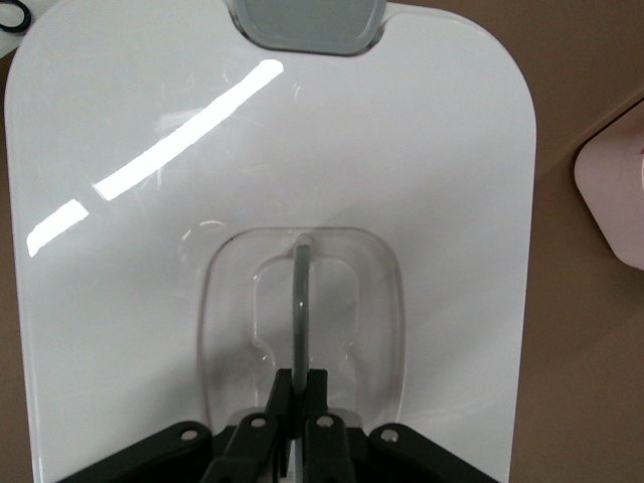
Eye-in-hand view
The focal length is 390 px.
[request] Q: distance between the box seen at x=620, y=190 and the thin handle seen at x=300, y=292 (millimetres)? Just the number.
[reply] 431
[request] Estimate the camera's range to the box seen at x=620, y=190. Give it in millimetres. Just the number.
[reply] 421
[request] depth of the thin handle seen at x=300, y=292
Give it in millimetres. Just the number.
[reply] 158
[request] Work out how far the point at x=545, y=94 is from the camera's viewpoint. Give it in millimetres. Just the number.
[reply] 476
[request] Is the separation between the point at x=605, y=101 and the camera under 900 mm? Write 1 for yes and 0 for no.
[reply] 1
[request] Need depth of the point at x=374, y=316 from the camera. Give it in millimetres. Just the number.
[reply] 192
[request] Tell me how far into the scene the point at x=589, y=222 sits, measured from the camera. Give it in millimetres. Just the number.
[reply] 514
